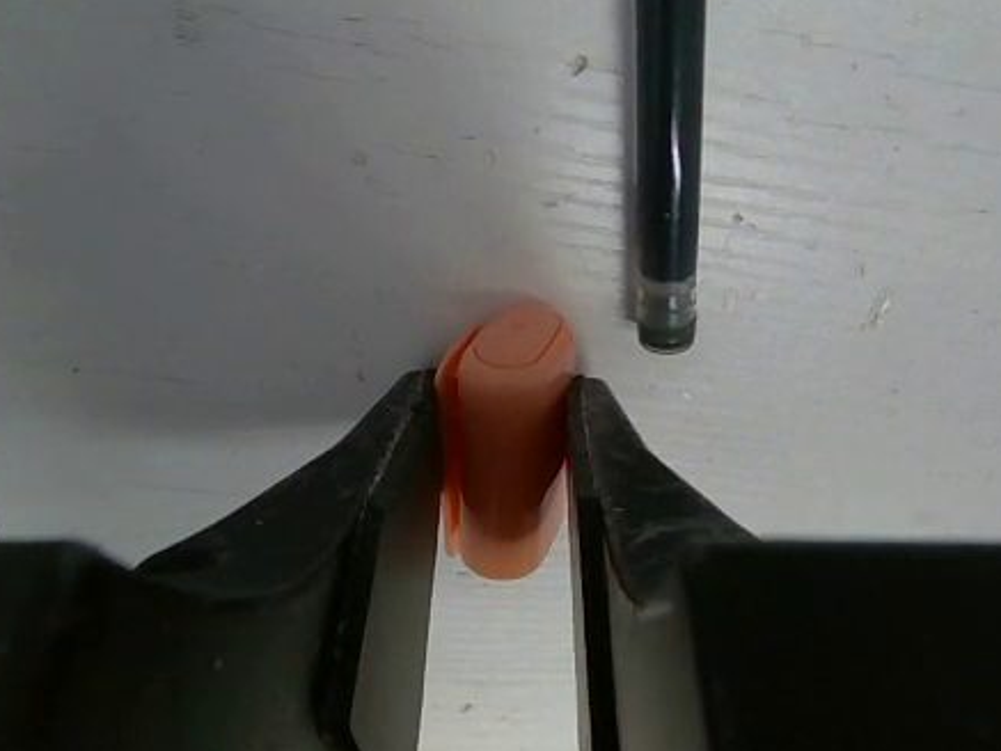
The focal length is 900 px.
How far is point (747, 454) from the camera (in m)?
0.17
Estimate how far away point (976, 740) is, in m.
0.03
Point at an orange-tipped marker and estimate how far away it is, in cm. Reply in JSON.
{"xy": [502, 378], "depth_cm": 12.9}
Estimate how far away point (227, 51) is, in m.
0.12
